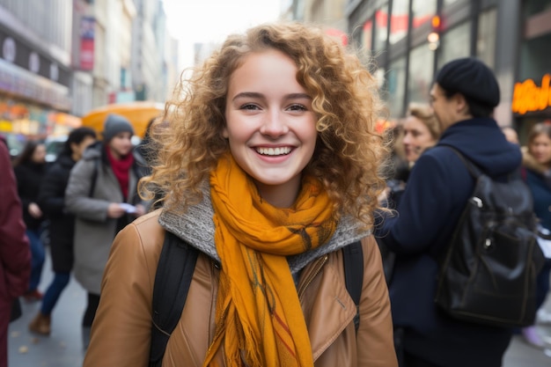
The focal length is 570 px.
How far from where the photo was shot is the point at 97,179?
200 inches

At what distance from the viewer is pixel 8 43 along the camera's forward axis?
32062mm

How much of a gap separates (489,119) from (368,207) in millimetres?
1282

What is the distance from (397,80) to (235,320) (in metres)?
26.4

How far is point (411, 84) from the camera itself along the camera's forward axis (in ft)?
79.2

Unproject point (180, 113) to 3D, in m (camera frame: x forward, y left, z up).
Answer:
(2.08, 0.34, 0.25)

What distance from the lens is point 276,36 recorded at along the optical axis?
1.83m

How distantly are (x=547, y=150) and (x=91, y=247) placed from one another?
4472 millimetres

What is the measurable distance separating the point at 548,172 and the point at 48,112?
43.9m

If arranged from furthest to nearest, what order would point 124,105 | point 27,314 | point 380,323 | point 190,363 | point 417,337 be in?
point 124,105 → point 27,314 → point 417,337 → point 380,323 → point 190,363

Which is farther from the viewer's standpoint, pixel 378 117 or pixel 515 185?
pixel 515 185

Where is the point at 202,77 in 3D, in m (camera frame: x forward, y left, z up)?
(2.00, 0.25, 0.37)

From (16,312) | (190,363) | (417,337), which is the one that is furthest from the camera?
(16,312)

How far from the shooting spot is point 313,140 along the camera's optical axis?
1919mm

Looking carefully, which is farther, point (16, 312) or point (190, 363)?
point (16, 312)

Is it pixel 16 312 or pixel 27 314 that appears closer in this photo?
pixel 16 312

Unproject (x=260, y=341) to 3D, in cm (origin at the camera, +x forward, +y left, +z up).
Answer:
(171, 4, -47)

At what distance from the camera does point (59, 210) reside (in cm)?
571

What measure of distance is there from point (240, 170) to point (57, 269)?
442 cm

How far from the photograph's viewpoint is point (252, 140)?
1.84 meters

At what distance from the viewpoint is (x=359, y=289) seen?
1918 millimetres

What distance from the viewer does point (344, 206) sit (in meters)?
2.03

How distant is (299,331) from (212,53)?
0.99 meters
